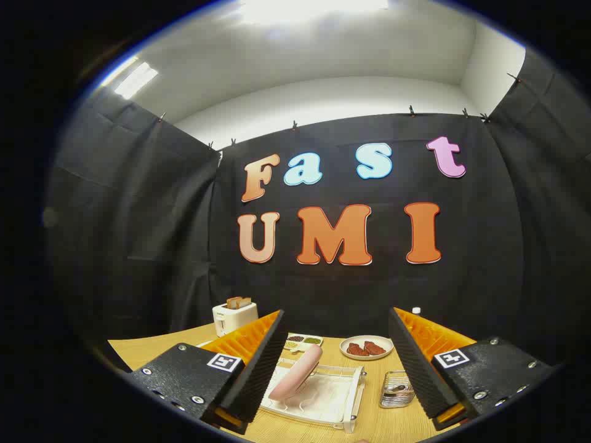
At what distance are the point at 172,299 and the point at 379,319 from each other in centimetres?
105.5

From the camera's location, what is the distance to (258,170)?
120.0 cm

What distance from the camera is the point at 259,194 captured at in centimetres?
113.1

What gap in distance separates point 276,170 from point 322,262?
0.649m

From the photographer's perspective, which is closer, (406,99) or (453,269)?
(453,269)

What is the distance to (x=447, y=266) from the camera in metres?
0.630

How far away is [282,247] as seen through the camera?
968 mm

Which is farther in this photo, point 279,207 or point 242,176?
point 242,176

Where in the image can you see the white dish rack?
[349,400]

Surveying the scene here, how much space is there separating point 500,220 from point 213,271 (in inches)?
61.78

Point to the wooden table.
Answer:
[378,424]

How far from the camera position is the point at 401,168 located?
0.838 meters

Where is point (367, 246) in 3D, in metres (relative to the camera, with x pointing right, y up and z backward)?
(0.298, -0.120, -0.800)

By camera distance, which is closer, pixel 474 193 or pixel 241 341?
pixel 241 341

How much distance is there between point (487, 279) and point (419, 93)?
5.615 feet

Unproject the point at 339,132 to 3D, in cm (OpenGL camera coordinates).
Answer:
(23.2, 60.0, -105.4)

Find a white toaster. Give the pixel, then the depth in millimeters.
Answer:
(234,316), 645 millimeters

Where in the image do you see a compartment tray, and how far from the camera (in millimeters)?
(303, 340), 660 millimeters

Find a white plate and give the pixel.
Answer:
(367, 347)

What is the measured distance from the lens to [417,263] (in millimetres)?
691

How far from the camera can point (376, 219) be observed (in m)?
0.815

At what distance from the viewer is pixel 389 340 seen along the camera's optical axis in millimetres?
546
